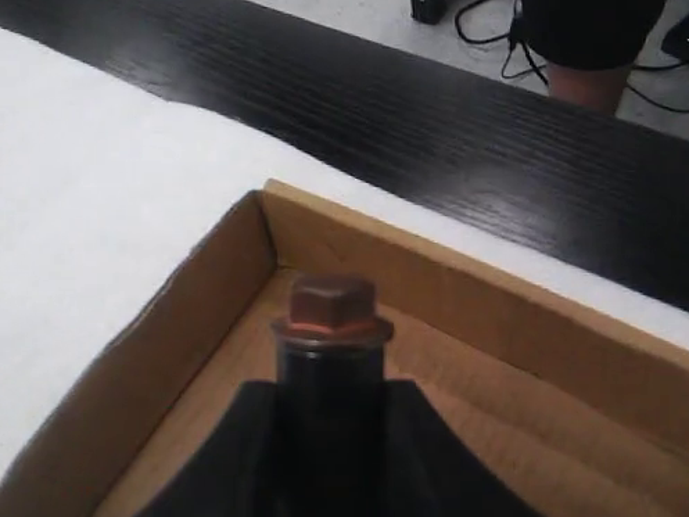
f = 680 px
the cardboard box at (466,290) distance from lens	7.5 inches
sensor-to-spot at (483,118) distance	10.6 inches
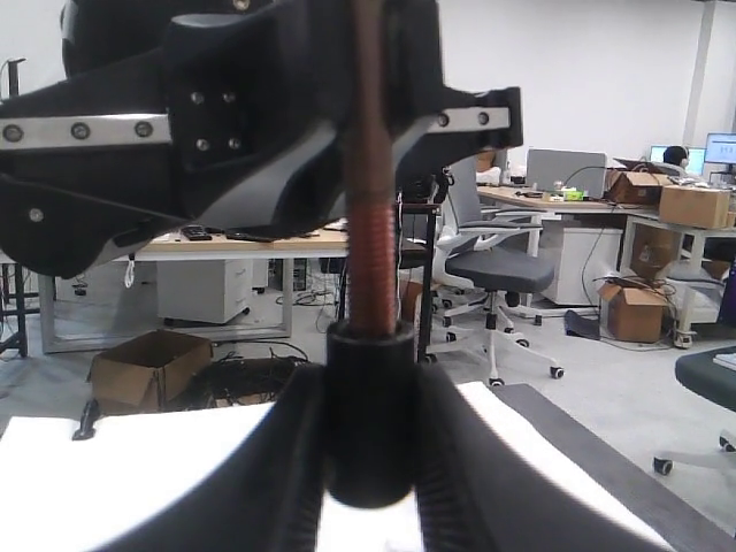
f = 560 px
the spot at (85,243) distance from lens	6.9 inches
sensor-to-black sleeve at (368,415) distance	4.1 inches
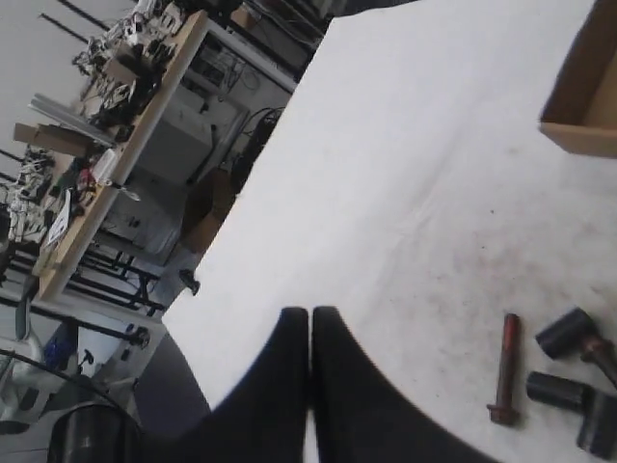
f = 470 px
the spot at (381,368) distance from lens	16.3 inches
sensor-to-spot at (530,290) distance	13.5 inches
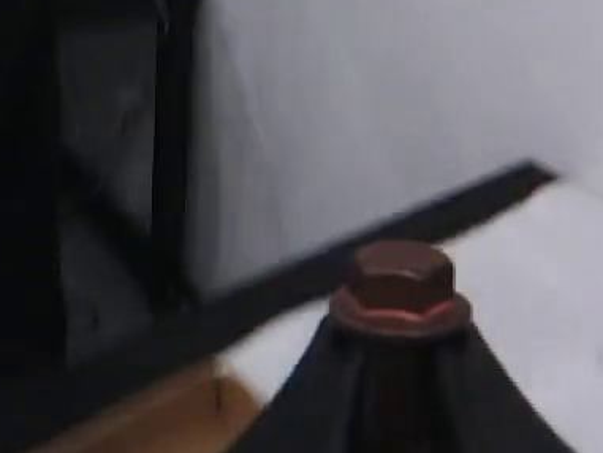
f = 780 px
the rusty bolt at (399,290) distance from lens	4.2 inches
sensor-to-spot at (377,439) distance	4.3 inches
